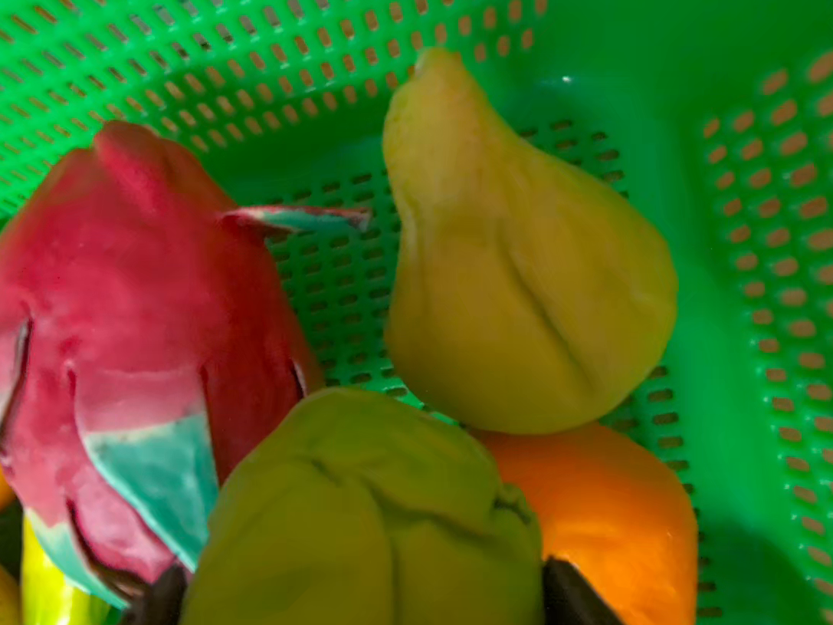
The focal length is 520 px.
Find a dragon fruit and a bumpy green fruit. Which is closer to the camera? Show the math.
Dragon fruit: pixel (126, 327), depth ≈ 11.2 cm
Bumpy green fruit: pixel (349, 527), depth ≈ 7.0 cm
Compare the depths: 7.0 < 11.2
Answer: bumpy green fruit
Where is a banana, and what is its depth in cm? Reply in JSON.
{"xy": [57, 623], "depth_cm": 17.2}
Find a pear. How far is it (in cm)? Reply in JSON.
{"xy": [518, 271], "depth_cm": 10.9}
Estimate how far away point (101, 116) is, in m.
0.16
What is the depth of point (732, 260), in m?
0.15
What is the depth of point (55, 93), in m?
0.15
